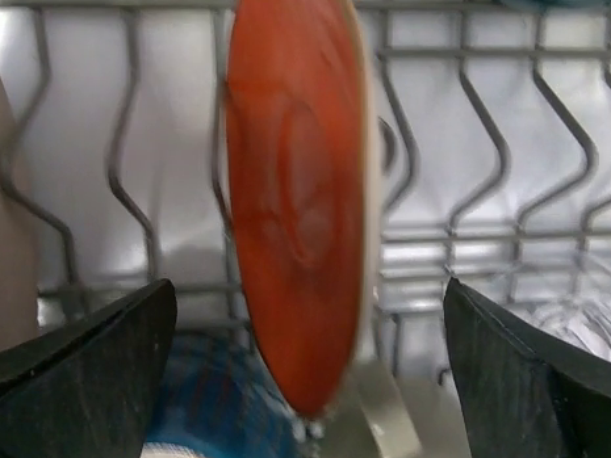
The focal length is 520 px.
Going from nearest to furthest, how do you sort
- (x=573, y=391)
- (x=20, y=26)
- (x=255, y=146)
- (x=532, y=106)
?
(x=573, y=391)
(x=255, y=146)
(x=20, y=26)
(x=532, y=106)

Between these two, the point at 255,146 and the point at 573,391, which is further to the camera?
the point at 255,146

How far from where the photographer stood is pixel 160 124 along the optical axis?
18.6 cm

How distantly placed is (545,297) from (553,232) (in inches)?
1.10

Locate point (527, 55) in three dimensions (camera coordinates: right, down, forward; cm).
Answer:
(8.3, -6.5, 18.9)

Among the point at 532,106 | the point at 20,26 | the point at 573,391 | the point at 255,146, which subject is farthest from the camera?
the point at 532,106

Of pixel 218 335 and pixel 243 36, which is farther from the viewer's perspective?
pixel 218 335

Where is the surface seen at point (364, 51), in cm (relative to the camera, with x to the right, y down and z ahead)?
(1.0, -2.9, 8.5)

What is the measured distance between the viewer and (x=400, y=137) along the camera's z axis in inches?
7.65

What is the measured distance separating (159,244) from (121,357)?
8.8 cm

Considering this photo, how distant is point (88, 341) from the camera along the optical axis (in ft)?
0.33

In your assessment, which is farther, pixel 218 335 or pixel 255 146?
pixel 218 335

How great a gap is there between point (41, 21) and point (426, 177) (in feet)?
0.48

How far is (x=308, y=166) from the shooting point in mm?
110

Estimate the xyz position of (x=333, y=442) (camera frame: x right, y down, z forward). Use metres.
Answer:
(0.011, 0.084, 0.200)

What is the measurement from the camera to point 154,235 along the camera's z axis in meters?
0.20

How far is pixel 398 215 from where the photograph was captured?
0.20 metres

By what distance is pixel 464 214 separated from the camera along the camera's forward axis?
0.671ft

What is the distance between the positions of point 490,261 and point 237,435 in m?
0.12

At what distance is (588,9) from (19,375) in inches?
8.32

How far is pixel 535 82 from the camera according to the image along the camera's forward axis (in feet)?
0.63

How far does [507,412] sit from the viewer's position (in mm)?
96

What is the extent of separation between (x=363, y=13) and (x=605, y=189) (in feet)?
0.40
